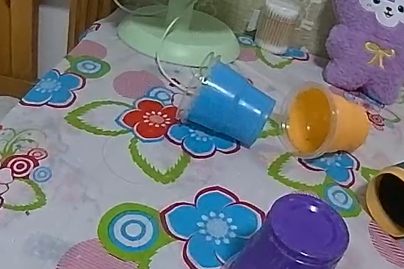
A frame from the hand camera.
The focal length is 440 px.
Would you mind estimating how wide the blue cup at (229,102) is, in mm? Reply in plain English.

To fit around the blue cup at (229,102), the fingers should spread 75 mm.

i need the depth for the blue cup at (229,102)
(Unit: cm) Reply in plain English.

The distance between the lens and the blue cup at (229,102) is 40.6 cm.

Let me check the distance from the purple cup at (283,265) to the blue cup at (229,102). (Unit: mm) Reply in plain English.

The Euclidean distance from the purple cup at (283,265) to the blue cup at (229,102) measures 203 mm.

